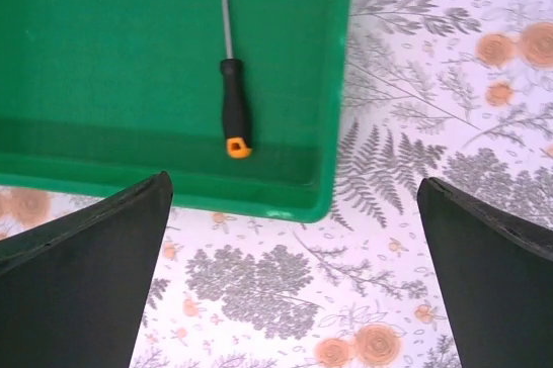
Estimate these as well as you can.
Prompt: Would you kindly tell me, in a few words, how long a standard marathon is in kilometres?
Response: About 42.2 kilometres

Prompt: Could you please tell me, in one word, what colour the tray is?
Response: Green

Prompt: What is the current distance between the fingertips and the shallow bright green plastic bin at (341, 44)? (in m) Roughly is fine.
Response: Approximately 0.17 meters.

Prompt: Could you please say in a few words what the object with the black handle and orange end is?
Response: A screwdriver

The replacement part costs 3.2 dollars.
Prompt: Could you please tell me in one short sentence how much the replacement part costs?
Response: The replacement part costs 3.2 dollars.

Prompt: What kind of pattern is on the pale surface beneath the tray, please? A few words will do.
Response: Flowers and leafy fern sprigs

